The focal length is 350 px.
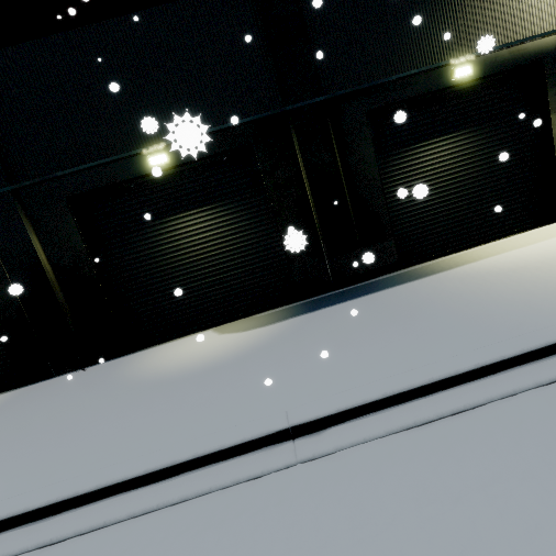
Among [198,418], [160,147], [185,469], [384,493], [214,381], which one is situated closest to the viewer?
[384,493]

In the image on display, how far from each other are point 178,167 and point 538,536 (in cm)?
960

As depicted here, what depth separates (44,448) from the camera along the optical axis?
5.96 m

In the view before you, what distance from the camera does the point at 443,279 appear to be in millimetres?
8069

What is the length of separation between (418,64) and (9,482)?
39.2ft

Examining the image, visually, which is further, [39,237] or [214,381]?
[39,237]

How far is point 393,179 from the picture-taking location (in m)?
9.80

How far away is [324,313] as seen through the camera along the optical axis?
8223 mm

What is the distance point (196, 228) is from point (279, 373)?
17.3ft

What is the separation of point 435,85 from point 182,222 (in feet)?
25.0

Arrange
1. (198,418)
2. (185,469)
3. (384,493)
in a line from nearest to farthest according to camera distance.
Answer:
(384,493)
(185,469)
(198,418)

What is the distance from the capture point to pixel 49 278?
9.22m

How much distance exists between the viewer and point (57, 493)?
4594mm

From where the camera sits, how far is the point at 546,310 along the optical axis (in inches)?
212

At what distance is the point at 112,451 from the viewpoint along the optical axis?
17.3 feet

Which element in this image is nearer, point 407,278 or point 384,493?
point 384,493

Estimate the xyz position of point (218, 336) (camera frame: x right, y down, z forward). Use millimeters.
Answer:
(-1498, 1484, 8928)

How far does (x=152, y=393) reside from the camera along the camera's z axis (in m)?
6.78

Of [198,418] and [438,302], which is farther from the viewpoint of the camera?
[438,302]

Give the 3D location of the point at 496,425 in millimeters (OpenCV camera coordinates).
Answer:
(2441, 1651, 3862)

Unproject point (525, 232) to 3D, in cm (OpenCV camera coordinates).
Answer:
(705, -130, 978)

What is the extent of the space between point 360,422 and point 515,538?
1929mm

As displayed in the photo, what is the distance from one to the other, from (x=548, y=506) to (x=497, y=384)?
169 cm
